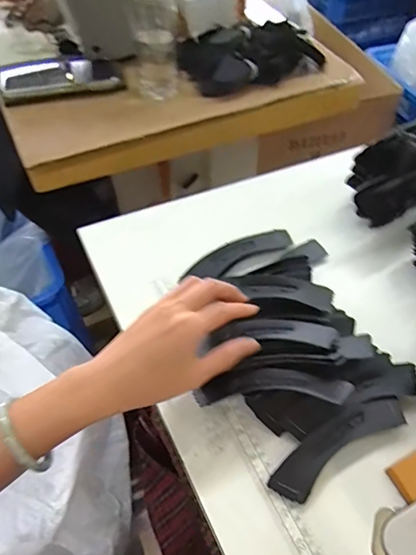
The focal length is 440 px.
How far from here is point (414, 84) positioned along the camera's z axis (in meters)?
1.128

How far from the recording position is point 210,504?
344 mm

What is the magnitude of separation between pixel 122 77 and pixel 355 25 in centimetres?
150.7

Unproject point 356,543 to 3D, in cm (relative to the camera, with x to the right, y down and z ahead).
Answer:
(11.8, 21.2, 32.2)

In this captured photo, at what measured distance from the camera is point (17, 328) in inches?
24.69

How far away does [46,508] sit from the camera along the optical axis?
1.357ft

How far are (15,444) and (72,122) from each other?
47.8cm

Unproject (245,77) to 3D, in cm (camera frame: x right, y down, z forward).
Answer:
(6.0, -30.0, 71.4)

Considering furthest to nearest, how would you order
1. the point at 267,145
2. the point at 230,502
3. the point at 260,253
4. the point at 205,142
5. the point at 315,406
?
1. the point at 267,145
2. the point at 205,142
3. the point at 260,253
4. the point at 315,406
5. the point at 230,502

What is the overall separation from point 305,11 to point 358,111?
406mm

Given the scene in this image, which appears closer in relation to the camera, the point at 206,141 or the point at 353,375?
the point at 353,375

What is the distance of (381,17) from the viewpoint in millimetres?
1841

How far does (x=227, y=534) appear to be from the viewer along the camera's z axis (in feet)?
1.082

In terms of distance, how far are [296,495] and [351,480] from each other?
0.166ft

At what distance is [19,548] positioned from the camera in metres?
0.385

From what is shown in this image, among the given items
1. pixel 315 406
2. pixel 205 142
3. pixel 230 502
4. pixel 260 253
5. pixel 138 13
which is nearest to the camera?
pixel 230 502

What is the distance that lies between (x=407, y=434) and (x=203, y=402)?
18.8 cm

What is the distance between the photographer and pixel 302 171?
620 millimetres

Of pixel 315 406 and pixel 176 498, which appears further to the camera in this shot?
pixel 176 498

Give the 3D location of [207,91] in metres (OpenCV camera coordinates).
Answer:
(0.003, -0.282, 0.729)

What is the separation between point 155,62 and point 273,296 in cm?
45.6

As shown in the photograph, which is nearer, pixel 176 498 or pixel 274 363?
pixel 274 363

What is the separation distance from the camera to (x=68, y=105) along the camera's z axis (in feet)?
2.269
